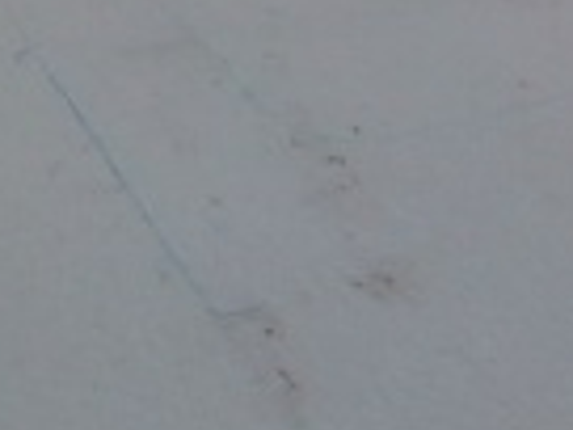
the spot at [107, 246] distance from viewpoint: 239 mm.
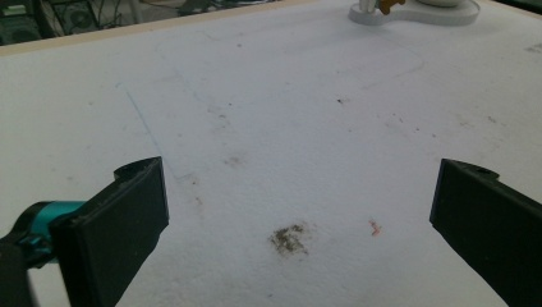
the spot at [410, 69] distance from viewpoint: 326 mm.
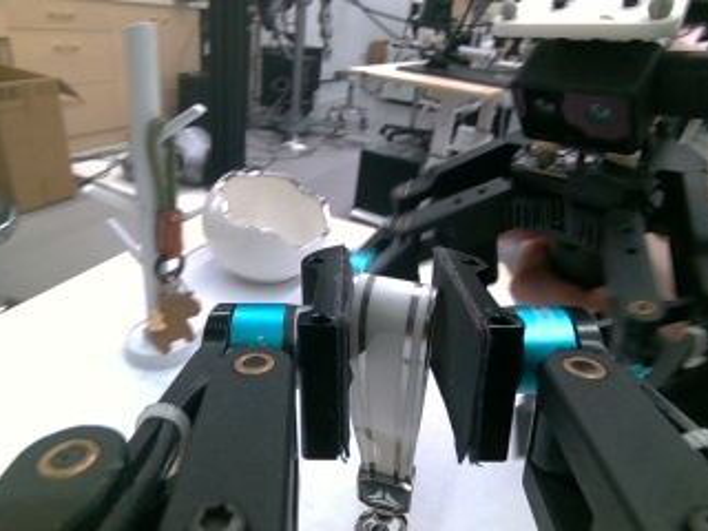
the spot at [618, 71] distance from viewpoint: 158 mm.
